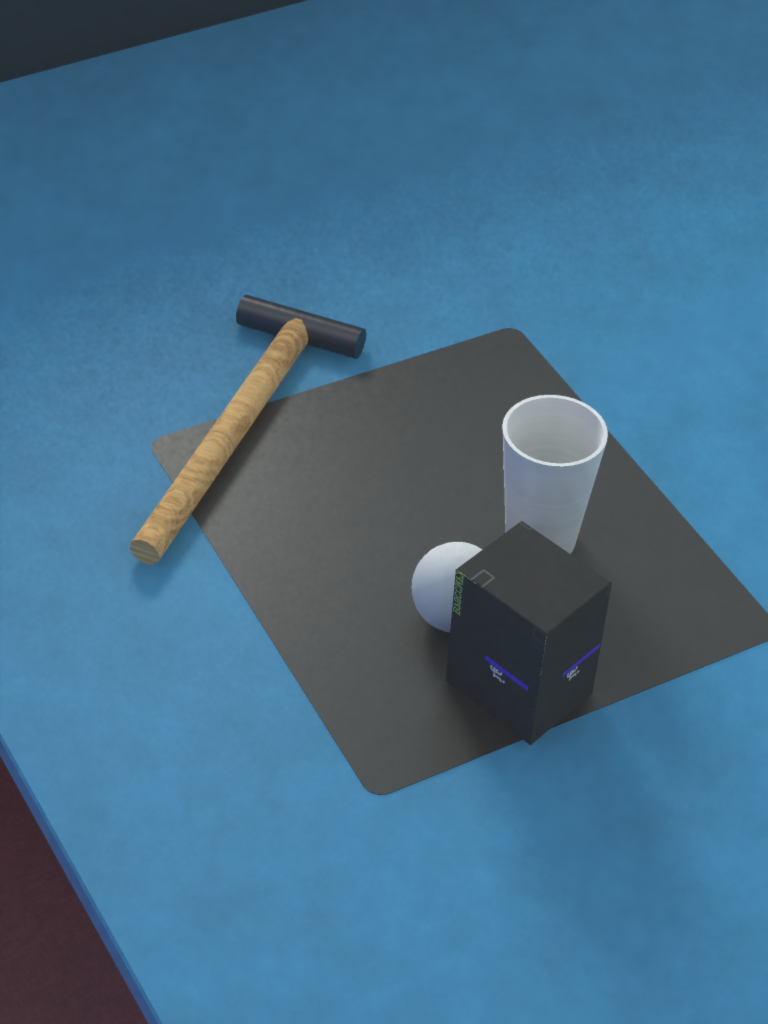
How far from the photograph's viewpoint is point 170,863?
126.8 cm

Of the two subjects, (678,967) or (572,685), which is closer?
(678,967)

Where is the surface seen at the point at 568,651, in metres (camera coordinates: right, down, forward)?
(0.125, 0.095, 1.307)

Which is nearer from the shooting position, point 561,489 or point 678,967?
point 678,967

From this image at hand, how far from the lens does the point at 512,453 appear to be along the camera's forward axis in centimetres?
139.8

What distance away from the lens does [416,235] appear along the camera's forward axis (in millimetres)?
1762

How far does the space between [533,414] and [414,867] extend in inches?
14.30

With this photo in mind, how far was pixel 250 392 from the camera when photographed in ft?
5.13

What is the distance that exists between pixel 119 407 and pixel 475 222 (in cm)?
40.4

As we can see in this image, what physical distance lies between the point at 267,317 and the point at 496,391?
20.5 centimetres

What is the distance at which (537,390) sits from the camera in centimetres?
161.4

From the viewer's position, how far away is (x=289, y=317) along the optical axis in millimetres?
1632

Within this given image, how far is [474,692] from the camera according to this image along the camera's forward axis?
1.36 metres

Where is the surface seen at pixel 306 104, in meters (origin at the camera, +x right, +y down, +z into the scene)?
(-0.077, -0.404, 1.907)

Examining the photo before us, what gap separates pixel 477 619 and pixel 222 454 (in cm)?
30.4

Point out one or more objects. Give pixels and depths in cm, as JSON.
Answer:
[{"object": "hammer", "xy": [243, 410], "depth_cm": 154.9}]

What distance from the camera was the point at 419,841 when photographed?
50.70 inches

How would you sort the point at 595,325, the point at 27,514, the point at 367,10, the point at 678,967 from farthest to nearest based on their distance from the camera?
the point at 367,10 → the point at 595,325 → the point at 27,514 → the point at 678,967
